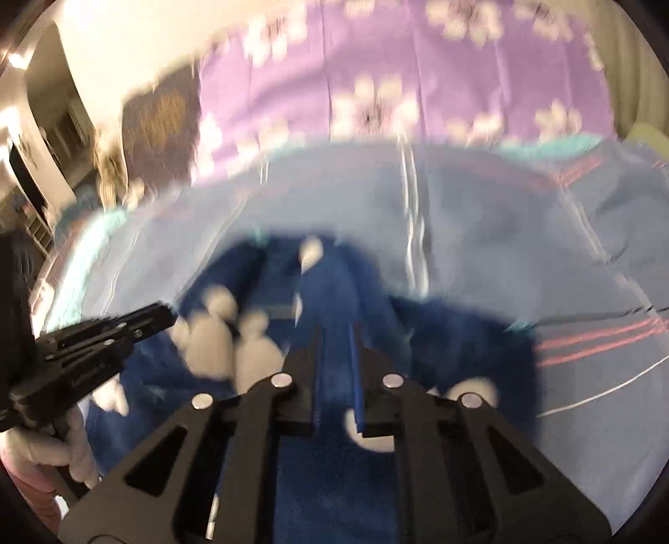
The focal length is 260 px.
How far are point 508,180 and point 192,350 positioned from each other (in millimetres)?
469

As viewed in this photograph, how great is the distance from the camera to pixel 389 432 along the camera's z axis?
2.48 inches

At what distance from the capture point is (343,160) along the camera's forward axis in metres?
0.399

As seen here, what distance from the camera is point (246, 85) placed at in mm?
636

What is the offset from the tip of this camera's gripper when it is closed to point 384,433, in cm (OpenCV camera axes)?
(1.3, 1.3, -6.6)

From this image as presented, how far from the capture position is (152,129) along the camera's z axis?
743mm

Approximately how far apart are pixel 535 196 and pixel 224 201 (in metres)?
0.564

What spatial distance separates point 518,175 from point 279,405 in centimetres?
47.4

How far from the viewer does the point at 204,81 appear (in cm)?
65.8

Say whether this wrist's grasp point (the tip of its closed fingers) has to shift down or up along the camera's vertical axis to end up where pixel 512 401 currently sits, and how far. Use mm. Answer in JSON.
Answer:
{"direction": "down", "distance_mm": 41}

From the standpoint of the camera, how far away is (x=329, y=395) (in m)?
0.131

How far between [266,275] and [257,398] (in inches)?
7.22

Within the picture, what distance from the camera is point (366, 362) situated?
88 mm

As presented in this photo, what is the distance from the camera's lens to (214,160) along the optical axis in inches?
27.88

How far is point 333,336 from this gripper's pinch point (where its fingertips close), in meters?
0.027

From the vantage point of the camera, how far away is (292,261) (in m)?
0.239

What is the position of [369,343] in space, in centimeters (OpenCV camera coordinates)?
(2.0, 4.5, 14.5)

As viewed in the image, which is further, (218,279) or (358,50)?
(358,50)

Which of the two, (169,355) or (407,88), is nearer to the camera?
(169,355)

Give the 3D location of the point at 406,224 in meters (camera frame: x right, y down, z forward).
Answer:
(0.082, -0.048, 0.286)

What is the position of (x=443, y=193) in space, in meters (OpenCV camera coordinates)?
(0.144, -0.097, 0.311)

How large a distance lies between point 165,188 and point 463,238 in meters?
0.988

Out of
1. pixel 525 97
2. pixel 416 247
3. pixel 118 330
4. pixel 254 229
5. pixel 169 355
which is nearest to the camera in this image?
pixel 118 330

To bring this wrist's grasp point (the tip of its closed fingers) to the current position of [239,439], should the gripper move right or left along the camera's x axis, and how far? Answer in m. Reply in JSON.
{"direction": "left", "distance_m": 0.024}

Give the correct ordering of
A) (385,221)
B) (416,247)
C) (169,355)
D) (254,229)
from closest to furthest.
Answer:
(169,355)
(416,247)
(385,221)
(254,229)

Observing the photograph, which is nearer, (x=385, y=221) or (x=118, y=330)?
(x=118, y=330)

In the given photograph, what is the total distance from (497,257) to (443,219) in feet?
0.285
